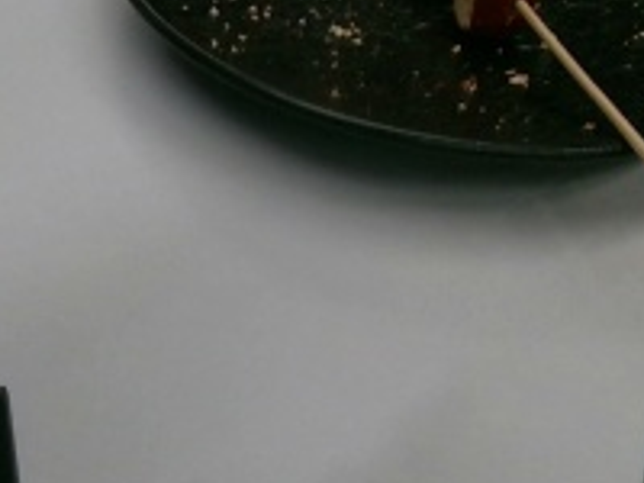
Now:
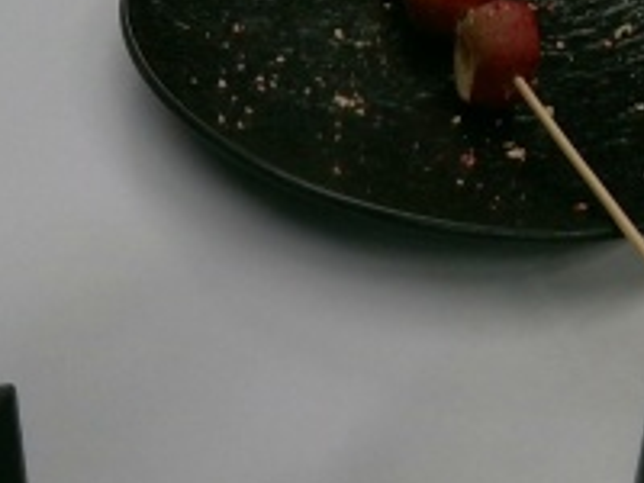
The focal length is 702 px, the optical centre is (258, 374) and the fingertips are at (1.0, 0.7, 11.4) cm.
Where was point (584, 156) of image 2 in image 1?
[592, 77]
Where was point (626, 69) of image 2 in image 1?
out of view
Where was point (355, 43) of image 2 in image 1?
out of view
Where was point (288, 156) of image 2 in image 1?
[285, 78]
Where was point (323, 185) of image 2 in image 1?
[322, 105]
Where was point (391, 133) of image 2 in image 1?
[389, 61]
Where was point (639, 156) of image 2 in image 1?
out of view
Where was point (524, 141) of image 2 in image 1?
[527, 68]
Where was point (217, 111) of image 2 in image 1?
[210, 36]
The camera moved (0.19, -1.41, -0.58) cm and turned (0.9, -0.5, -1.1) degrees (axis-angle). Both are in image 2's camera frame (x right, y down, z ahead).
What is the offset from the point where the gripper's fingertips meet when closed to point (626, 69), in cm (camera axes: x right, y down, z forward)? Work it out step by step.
In image 1: out of view, so can't triangulate
Estimated depth ≈ 23.0 cm
Right of the camera ≈ 12.2 cm
Down from the camera ≈ -10.1 cm
From the fingertips = (right, down, depth) - fingertips = (12.2, -10.1, 23.0) - (1.0, 0.7, 11.4) = (11.2, -10.8, 11.6) cm
Would closing now pinch that exact spot? no
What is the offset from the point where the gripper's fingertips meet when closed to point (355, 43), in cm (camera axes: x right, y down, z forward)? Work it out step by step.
In image 1: out of view, so can't triangulate
Estimated depth ≈ 23.3 cm
Right of the camera = (x - centre x) × depth / focal length = (355 - 258) × 23.3 / 702 = 3.2 cm
Down from the camera = (y - centre y) × depth / focal length = (43 - 374) × 23.3 / 702 = -11.0 cm
From the fingertips = (right, down, depth) - fingertips = (3.2, -11.0, 23.3) - (1.0, 0.7, 11.4) = (2.2, -11.7, 11.9) cm
Would closing now pinch that exact spot? no
